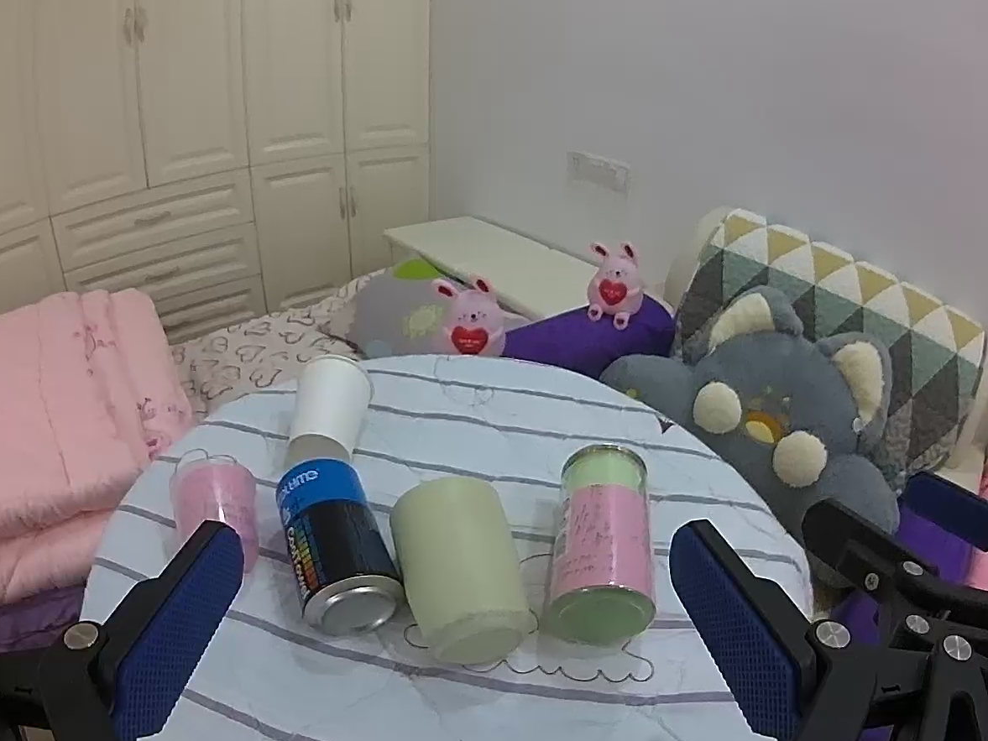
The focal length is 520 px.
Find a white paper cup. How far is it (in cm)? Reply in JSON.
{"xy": [336, 386], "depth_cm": 43.7}
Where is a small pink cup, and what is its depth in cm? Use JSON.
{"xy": [210, 488], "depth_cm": 32.9}
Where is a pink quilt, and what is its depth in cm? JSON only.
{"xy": [18, 503], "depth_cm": 56.2}
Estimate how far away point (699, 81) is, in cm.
102.5
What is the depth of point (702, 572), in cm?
9.2
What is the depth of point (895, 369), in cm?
66.1
